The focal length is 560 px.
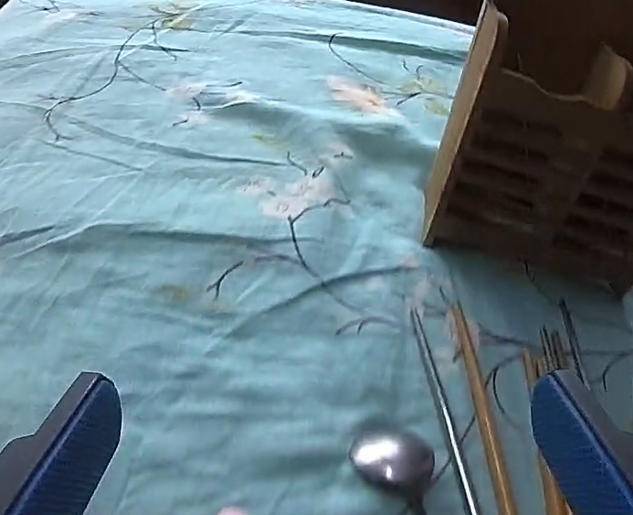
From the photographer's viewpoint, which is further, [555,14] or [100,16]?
[100,16]

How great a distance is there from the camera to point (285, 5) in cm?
53.1

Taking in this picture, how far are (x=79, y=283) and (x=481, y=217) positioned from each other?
21.8 centimetres

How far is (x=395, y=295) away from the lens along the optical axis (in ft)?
0.967

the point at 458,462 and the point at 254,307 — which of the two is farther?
the point at 254,307

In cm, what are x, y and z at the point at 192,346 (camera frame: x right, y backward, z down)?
(-5.7, -25.4, 4.1)

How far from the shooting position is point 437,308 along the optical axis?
0.964ft

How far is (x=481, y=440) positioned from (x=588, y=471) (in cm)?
16.4

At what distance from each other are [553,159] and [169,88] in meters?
0.273

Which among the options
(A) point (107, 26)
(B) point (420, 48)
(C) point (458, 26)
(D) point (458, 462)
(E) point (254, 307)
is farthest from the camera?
(C) point (458, 26)

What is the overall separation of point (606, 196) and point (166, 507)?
0.873 ft

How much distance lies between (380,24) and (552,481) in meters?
0.457

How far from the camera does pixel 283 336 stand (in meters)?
0.267

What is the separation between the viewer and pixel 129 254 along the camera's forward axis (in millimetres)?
283

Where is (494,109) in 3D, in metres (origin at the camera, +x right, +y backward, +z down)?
(0.087, -0.262, -0.072)

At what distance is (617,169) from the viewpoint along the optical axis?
10.61 inches

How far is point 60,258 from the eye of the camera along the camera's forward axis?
273 millimetres

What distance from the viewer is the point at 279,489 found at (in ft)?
0.710

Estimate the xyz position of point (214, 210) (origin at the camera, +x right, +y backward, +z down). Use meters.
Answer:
(-0.058, -0.316, -0.026)

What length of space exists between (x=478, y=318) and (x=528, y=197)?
0.235 ft

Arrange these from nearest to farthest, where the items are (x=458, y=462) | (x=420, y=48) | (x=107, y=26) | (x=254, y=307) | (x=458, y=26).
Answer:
(x=458, y=462), (x=254, y=307), (x=107, y=26), (x=420, y=48), (x=458, y=26)

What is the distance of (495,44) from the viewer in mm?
240

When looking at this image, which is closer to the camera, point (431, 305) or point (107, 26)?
point (431, 305)
